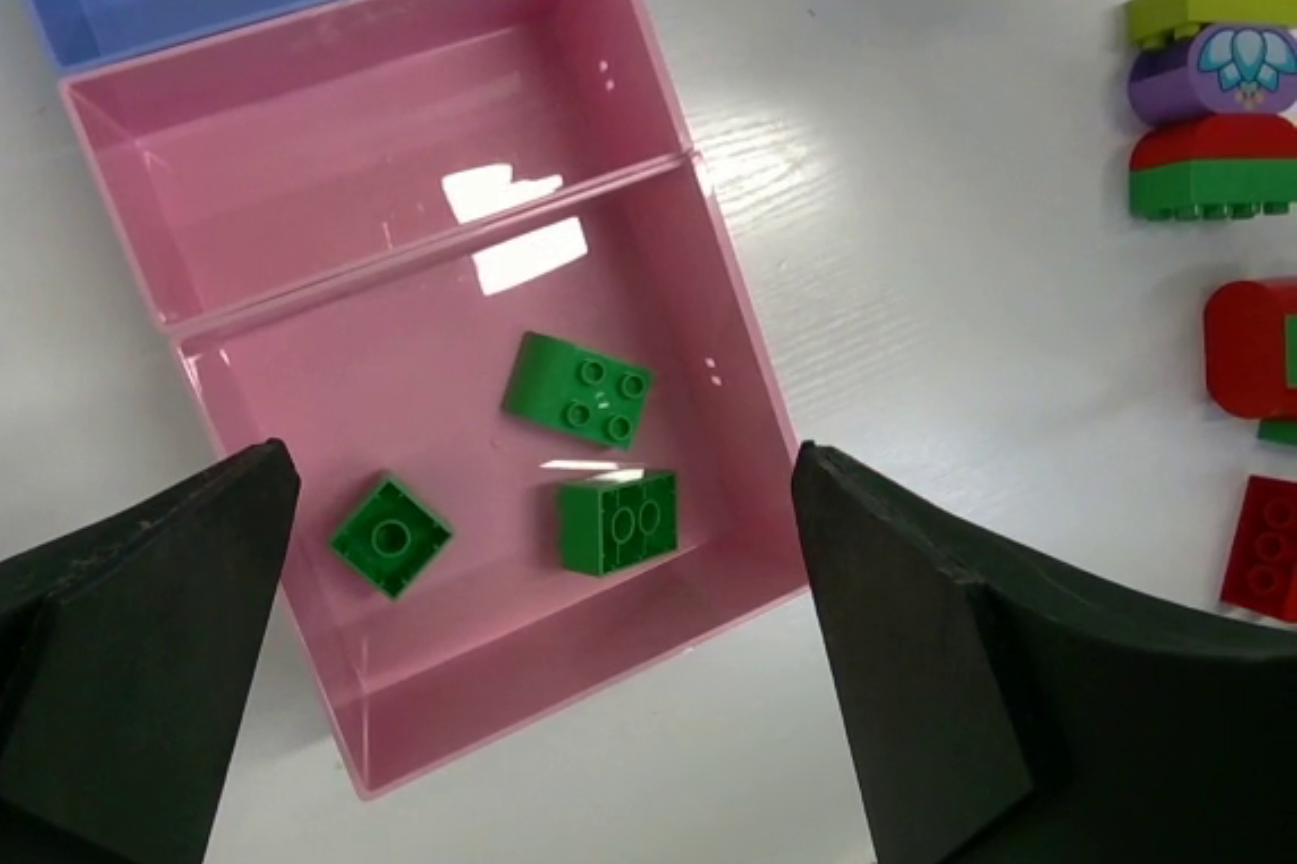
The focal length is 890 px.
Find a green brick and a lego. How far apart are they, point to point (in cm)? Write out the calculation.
Green brick: at (574, 388), depth ~ 32.3 cm
Lego: at (393, 536), depth ~ 31.2 cm
Gap in the image plane ~ 8.2 cm
Depth gap = 32.3 - 31.2 = 1.1 cm
Straight-line distance = sqrt(gap in the image plane**2 + depth gap**2) = sqrt(8.2**2 + 1.1**2) = 8.3 cm
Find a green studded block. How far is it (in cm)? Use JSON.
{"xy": [1189, 189], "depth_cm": 37.5}
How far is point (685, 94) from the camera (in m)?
0.35
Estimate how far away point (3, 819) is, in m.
0.08
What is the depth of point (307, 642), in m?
0.26
